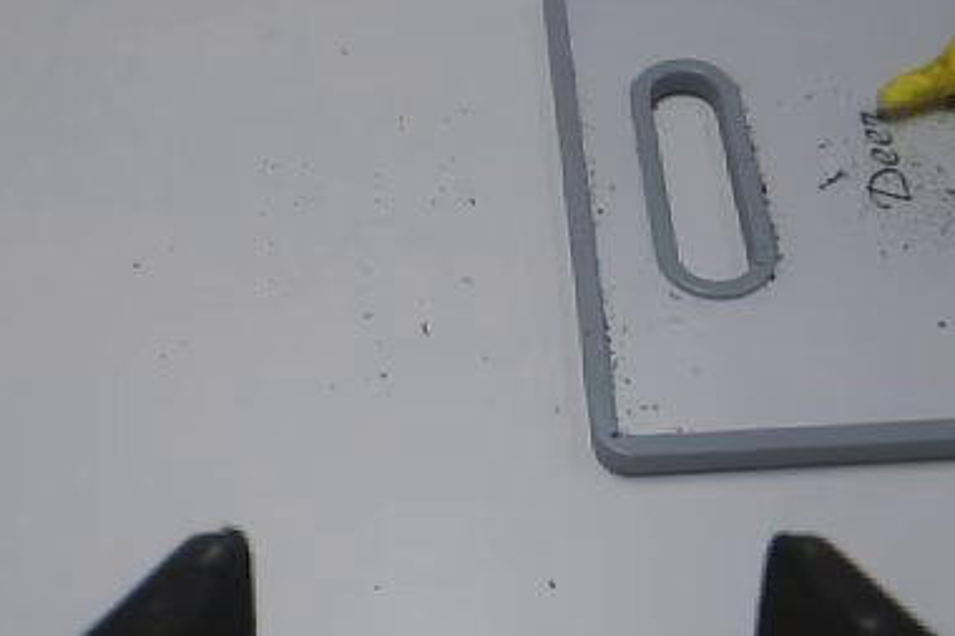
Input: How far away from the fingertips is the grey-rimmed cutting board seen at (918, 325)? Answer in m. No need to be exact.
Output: 0.31
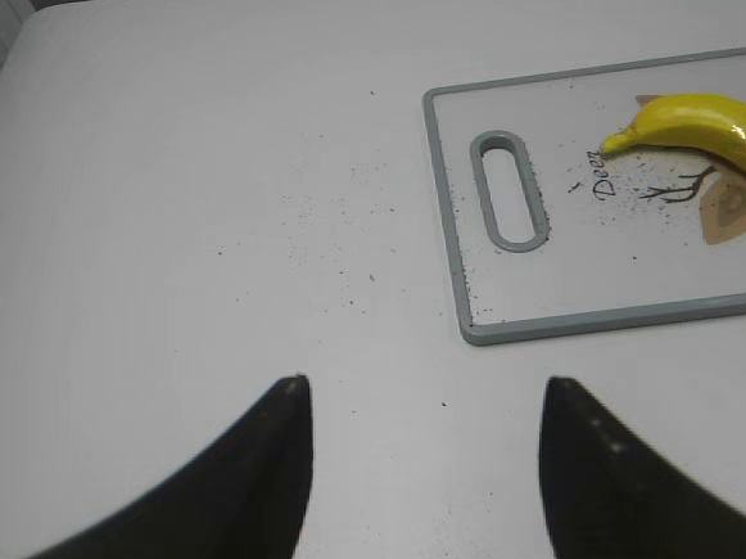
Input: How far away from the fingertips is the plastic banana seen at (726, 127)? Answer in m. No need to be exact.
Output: 0.37
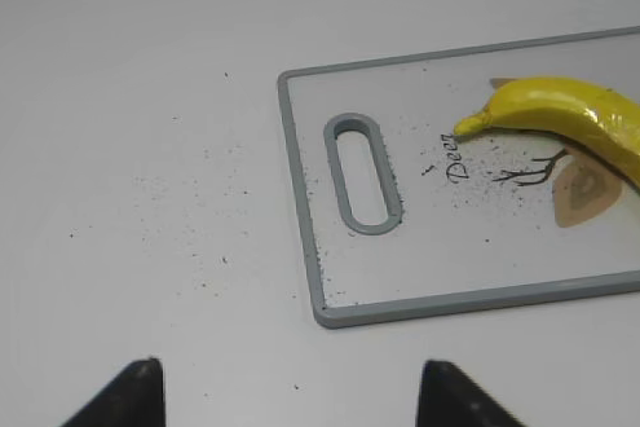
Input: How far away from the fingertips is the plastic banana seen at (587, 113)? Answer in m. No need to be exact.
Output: 0.37
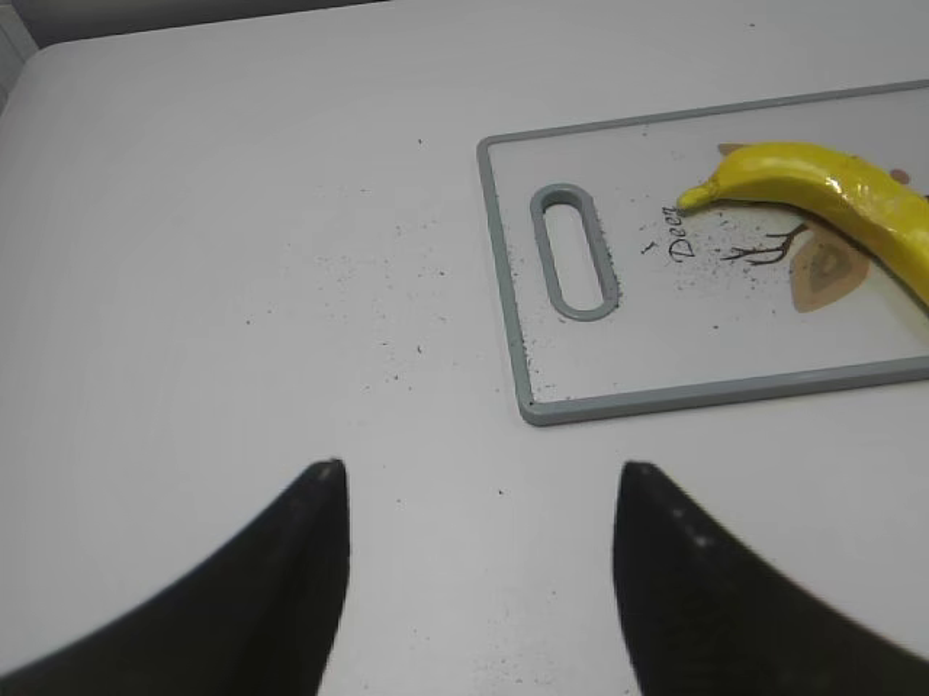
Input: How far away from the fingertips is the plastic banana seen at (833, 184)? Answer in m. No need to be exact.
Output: 0.37
